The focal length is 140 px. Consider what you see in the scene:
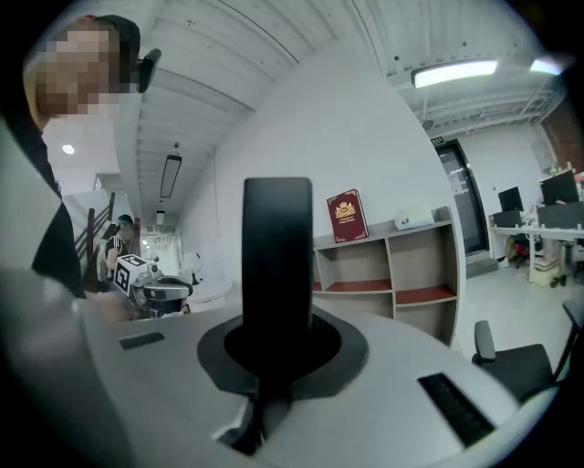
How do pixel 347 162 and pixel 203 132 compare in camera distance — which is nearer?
pixel 347 162

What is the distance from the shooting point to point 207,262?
1.960 meters

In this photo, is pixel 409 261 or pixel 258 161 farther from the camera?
pixel 258 161

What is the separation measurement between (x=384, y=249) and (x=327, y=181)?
0.472m

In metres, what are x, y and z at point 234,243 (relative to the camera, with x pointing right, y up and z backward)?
(-0.610, -0.150, -1.406)

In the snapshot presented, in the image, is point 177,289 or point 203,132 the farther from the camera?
point 203,132

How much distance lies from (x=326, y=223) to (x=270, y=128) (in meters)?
0.974

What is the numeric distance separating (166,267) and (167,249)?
22.78 inches

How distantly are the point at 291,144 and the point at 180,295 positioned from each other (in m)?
1.042

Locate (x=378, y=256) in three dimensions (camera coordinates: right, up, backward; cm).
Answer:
(41.9, -13.0, -59.4)

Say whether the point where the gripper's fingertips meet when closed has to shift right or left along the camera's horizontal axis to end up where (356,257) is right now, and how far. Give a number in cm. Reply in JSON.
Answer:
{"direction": "right", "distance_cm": 34.1}

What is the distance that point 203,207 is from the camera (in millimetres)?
2057

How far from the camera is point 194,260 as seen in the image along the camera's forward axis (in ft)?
4.488

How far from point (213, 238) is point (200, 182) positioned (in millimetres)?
1234

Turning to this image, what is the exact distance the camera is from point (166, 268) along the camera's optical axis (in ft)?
10.847

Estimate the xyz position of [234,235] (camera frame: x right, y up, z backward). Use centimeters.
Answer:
(-59.2, -6.2, -139.1)

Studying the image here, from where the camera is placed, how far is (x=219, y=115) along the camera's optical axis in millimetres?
1297

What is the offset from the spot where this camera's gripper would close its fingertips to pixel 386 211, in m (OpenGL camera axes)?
(0.452, 0.137, -0.461)

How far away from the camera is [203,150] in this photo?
1759 millimetres

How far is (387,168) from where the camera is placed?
552 millimetres

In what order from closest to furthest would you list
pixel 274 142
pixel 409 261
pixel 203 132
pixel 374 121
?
pixel 409 261
pixel 374 121
pixel 274 142
pixel 203 132

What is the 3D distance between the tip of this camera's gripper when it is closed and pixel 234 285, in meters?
1.595

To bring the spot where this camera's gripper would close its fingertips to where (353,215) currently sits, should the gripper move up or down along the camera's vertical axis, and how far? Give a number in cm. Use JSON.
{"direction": "up", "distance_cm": 11.8}

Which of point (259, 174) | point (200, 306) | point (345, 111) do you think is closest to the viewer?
point (345, 111)

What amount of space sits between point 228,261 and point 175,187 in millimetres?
2339

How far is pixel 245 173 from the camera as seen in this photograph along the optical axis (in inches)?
49.82

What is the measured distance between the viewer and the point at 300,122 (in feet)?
2.800
